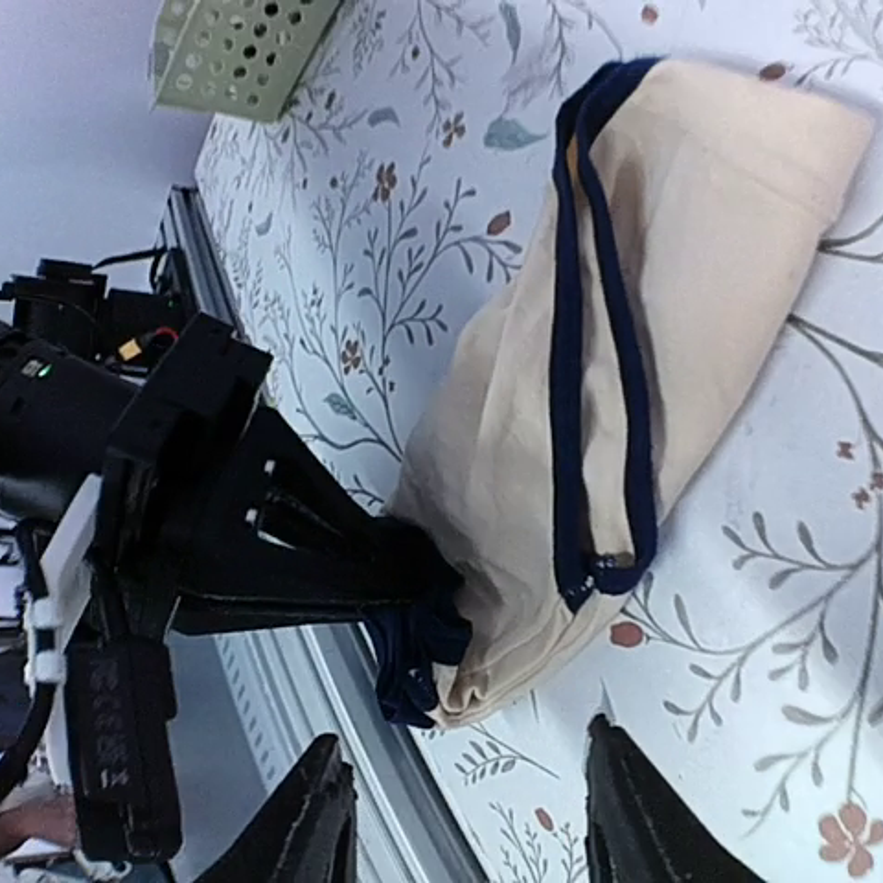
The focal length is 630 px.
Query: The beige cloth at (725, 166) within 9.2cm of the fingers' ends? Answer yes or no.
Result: no
